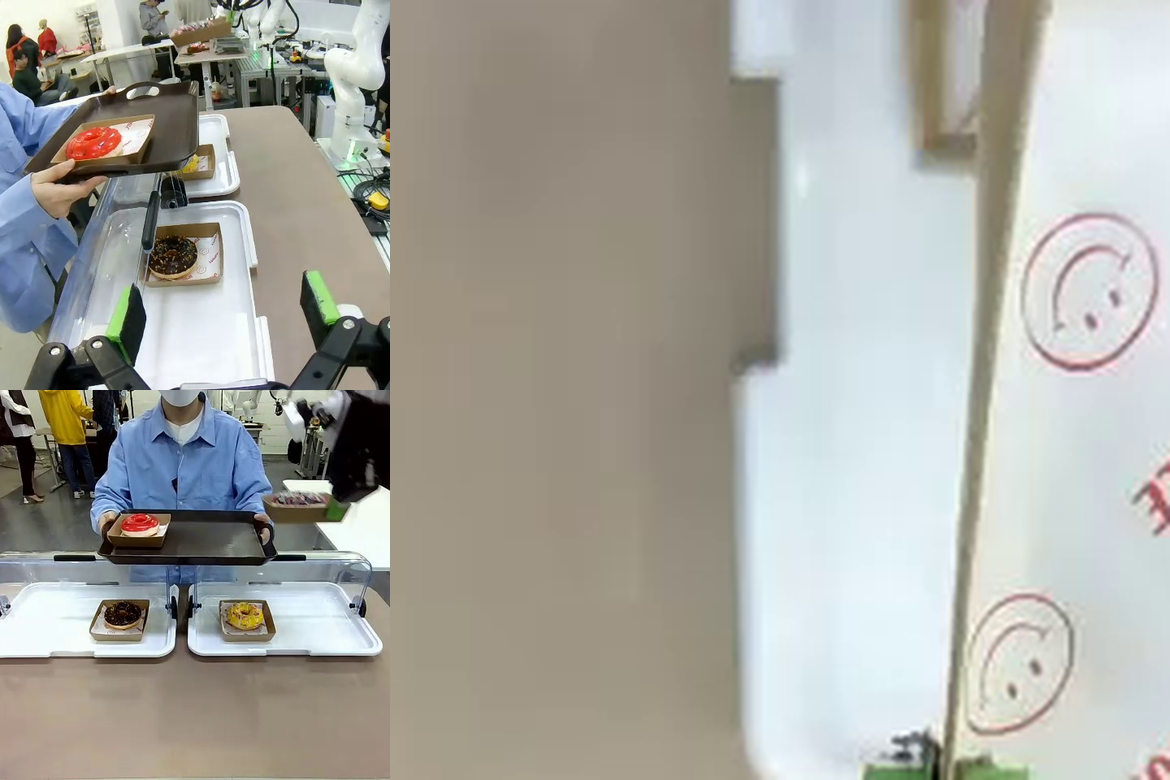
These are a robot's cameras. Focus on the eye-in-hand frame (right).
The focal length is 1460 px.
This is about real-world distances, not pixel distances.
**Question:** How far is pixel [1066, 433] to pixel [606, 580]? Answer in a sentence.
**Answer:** Going straight from pixel [1066, 433] to pixel [606, 580] covers 38.8 cm.

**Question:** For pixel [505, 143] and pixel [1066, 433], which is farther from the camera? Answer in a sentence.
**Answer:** Of the pair pixel [505, 143] and pixel [1066, 433], the one farther out is pixel [505, 143].

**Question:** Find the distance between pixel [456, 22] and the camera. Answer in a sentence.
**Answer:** Seen from the camera, pixel [456, 22] lies at a depth of 46.9 cm.

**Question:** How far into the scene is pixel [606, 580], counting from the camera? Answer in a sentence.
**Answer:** By my estimate, pixel [606, 580] is 53.6 cm from the camera.

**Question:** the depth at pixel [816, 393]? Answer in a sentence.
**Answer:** Looking through the camera, pixel [816, 393] is about 51.2 cm away.

